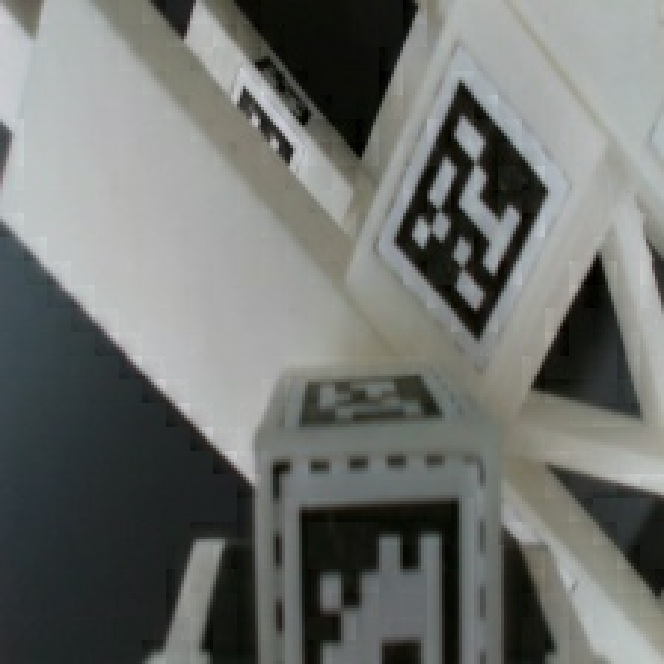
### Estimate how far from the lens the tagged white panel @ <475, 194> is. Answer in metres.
0.080 m

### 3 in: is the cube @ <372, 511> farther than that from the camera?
no

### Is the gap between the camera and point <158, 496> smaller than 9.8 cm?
no

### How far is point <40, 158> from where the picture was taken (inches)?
3.2 in

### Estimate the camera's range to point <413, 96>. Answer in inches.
6.7 in

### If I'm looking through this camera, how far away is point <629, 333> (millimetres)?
96 mm

